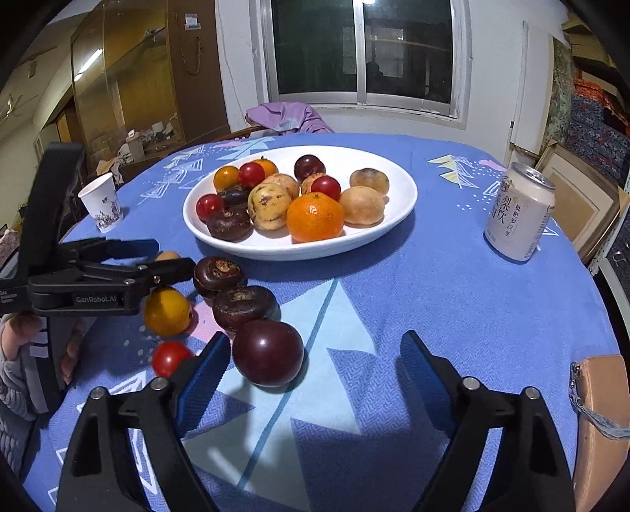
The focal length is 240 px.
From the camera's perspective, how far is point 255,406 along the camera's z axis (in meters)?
0.122

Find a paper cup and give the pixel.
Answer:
(103, 203)

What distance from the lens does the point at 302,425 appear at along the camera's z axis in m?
0.113

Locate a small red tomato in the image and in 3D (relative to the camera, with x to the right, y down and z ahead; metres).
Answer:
(169,357), at (-0.087, 0.052, 0.117)

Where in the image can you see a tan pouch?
[599, 425]

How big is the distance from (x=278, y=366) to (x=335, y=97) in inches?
58.25

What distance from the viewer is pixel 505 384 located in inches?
4.39

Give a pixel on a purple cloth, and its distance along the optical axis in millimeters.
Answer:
(288, 118), 937 millimeters

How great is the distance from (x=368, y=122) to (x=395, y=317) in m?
1.283

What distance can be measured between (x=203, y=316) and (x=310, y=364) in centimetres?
9.1

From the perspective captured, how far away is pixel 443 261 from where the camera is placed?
0.654 feet

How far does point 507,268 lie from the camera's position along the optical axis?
7.36 inches

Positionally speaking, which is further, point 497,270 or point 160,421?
point 497,270

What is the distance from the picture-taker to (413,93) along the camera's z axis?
1.019m

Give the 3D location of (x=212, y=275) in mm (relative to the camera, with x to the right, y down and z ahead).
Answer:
(-77, 5, 168)

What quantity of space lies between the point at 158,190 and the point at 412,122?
1224 mm

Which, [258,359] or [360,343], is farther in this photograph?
[360,343]

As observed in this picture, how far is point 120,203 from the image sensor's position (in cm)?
36.5

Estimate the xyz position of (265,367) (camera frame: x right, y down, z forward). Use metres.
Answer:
(-0.026, 0.050, 0.114)

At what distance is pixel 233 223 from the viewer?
206mm

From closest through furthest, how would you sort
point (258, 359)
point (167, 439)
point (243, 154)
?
point (167, 439) → point (258, 359) → point (243, 154)

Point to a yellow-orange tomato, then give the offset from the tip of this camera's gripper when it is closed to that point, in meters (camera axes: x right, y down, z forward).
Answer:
(166, 311), offset (-0.104, -0.007, 0.013)

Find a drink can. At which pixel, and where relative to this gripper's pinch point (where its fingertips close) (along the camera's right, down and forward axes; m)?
(520, 213), offset (0.187, -0.088, 0.031)
